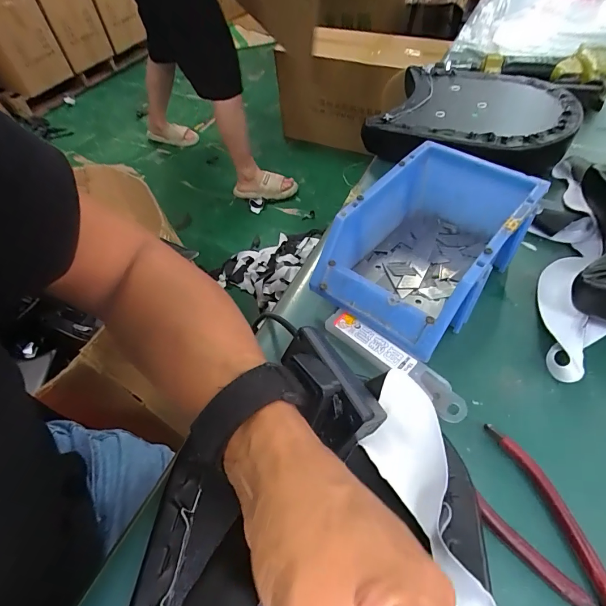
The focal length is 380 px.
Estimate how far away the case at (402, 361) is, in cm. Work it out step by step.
Endpoints: (333, 313), (466, 417)
Actual size ≈ 13.5 cm
Size in the image = √((466 - 333)² + (417 - 313)²) = 169 px
Distance from the camera = focal length × actual size / size in the image = 380 × 13.5 / 169 = 30.4 cm
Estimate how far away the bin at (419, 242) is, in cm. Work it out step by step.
Endpoints: (477, 158), (365, 324)
Actual size ≈ 17.6 cm
Size in the image = √((477 - 365)² + (324 - 158)²) = 200 px
Distance from the camera = focal length × actual size / size in the image = 380 × 17.6 / 200 = 33.4 cm
